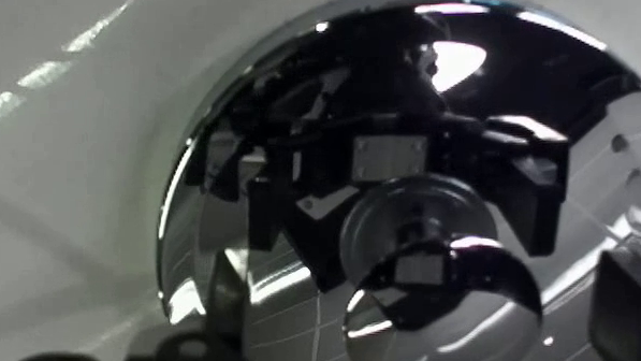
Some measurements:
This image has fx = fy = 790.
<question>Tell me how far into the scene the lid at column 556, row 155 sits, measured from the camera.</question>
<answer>approximately 7.2in</answer>
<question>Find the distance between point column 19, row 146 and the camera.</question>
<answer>approximately 7.4in</answer>
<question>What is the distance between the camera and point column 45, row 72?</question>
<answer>approximately 7.2in</answer>
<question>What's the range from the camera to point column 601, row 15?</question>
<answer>approximately 7.2in</answer>
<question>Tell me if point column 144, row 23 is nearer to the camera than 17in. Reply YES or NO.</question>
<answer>YES</answer>
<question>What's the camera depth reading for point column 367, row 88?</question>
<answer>approximately 6.9in</answer>
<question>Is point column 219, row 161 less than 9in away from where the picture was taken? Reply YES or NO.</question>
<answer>YES</answer>
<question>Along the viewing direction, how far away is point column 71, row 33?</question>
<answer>approximately 7.0in</answer>
